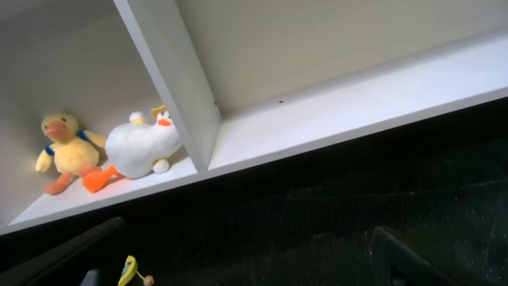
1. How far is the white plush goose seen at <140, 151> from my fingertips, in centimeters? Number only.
26.8
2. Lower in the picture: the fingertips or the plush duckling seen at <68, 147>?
the fingertips
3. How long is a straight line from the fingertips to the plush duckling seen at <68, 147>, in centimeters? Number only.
43.5
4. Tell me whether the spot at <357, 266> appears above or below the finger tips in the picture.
below
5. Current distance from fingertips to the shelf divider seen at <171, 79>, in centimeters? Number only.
22.7
